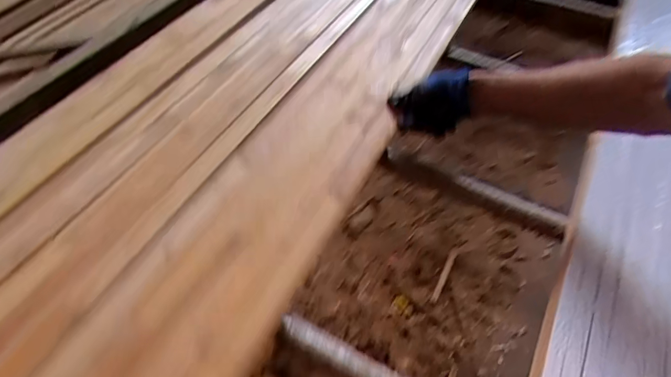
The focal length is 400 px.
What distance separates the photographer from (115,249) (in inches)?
18.83

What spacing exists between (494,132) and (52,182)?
1.590m

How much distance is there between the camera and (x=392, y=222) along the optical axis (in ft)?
4.996

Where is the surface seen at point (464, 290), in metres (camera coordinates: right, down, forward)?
(0.433, 0.345, 1.345)

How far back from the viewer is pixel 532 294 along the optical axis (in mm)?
1362

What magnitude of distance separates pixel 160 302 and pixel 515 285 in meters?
1.263

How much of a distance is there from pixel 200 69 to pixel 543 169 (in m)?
1.493

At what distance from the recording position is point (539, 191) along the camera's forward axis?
1685mm

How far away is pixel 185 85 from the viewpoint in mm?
867

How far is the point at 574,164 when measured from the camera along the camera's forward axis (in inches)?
69.50

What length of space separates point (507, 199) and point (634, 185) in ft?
0.543

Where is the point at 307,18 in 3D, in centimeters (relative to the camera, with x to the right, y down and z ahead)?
(-5.6, -34.3, 80.2)

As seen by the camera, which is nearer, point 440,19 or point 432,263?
point 440,19

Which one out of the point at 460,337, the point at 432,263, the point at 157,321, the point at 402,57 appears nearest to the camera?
the point at 157,321

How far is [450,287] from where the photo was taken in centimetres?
133.1

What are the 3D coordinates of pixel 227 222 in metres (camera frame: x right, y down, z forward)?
(-0.137, 0.044, 0.507)

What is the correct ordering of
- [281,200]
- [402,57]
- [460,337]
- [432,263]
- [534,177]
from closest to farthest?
[281,200] < [402,57] < [460,337] < [432,263] < [534,177]

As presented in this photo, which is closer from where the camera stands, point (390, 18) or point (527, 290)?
point (390, 18)

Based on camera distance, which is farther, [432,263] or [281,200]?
[432,263]

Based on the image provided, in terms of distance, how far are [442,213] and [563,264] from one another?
446 mm

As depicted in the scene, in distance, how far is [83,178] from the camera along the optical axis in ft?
1.775

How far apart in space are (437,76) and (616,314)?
0.382 meters

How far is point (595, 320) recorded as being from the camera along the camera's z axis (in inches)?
16.89
